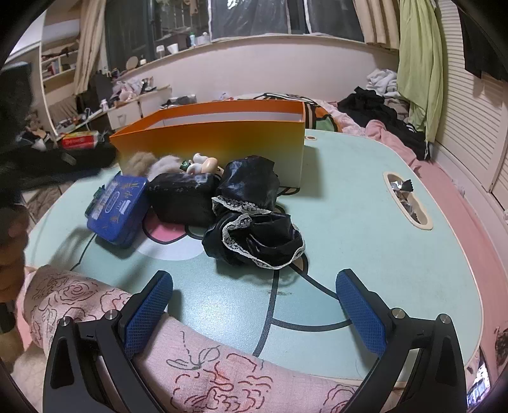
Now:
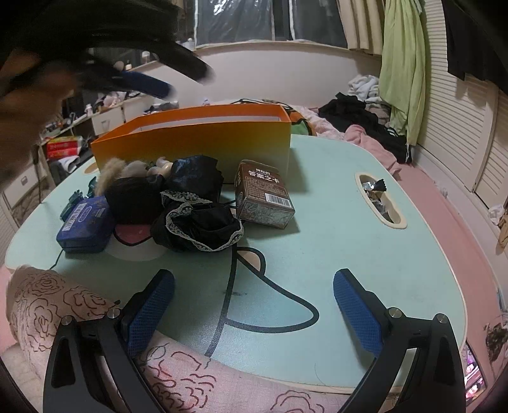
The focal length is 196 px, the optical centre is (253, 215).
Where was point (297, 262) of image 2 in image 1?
[338, 262]
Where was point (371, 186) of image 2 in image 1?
[399, 186]
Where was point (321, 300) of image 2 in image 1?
hidden
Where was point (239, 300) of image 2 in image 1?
[285, 300]
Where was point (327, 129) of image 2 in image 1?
[348, 124]
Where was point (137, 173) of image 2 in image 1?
[170, 169]
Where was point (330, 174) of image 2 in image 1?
[360, 173]
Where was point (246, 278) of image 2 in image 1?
[291, 278]
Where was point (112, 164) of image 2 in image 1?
[139, 158]
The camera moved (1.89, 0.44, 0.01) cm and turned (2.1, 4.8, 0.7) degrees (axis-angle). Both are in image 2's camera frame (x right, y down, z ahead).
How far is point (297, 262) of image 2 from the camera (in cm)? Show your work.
Match in image 1: (338, 262)
Lens distortion: too large to triangulate
Depth by eye: about 12.9 cm
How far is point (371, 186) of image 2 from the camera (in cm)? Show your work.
Match in image 1: (399, 186)
Lens distortion: too large to triangulate
Depth by eye: about 20.8 cm
